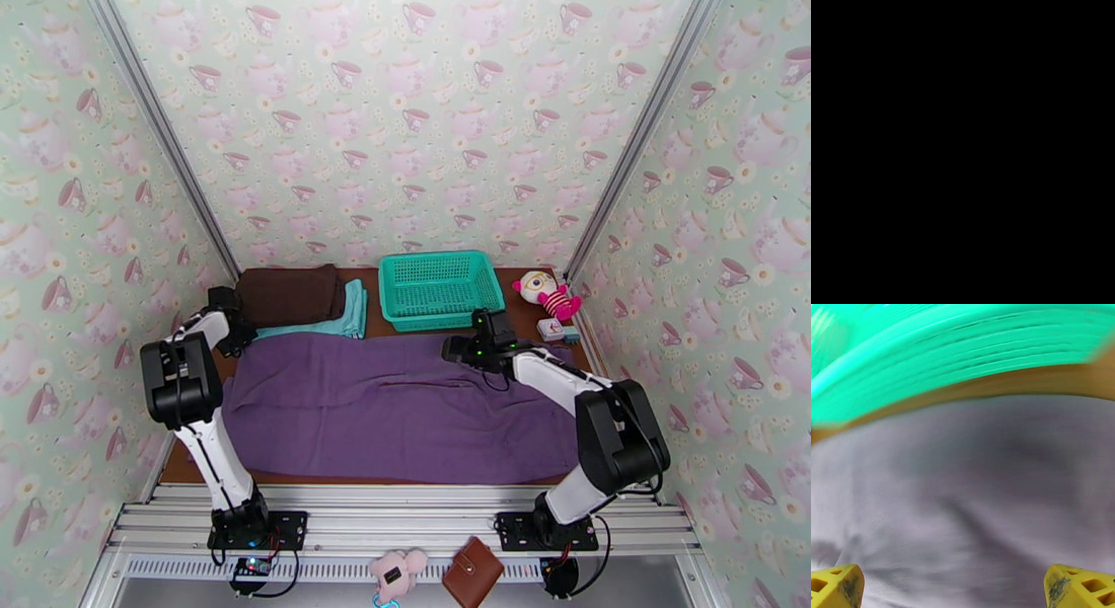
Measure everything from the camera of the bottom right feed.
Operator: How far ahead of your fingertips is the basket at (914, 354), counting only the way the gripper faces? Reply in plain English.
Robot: The approach-axis offset between the TCP and the basket at (914, 354) is 6.0 centimetres.
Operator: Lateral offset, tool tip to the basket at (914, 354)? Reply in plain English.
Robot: Lining my fingers up with the basket at (914, 354) takes a sideways move of 2.8 centimetres left.
